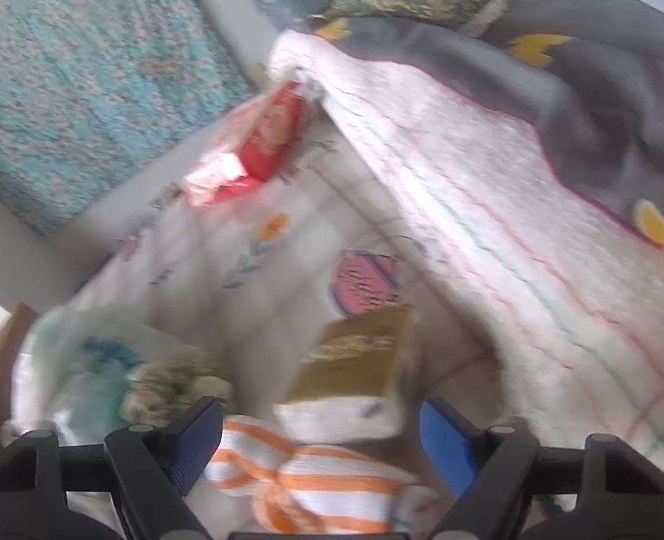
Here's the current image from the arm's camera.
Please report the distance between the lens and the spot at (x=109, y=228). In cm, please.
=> 215.3 centimetres.
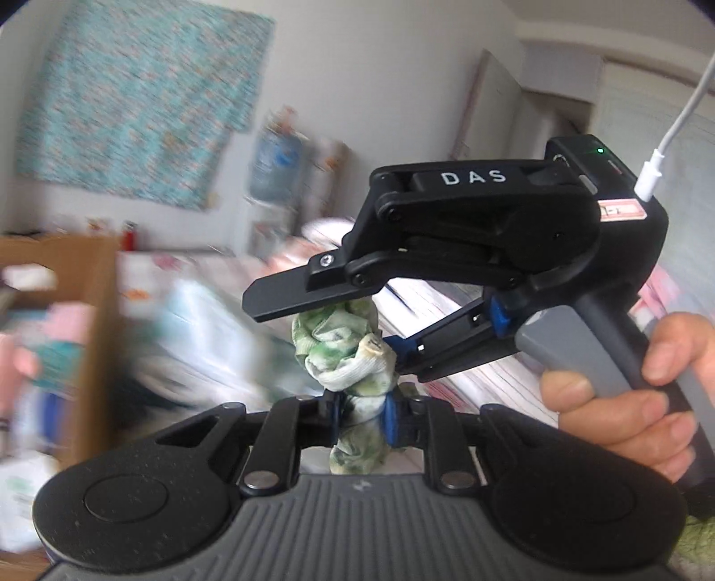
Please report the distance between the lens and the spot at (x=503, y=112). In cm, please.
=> 257.2 centimetres.
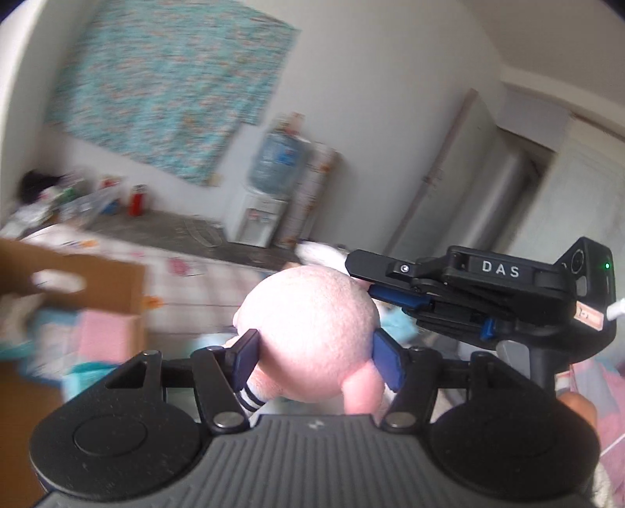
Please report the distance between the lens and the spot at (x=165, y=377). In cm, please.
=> 8.1 centimetres.
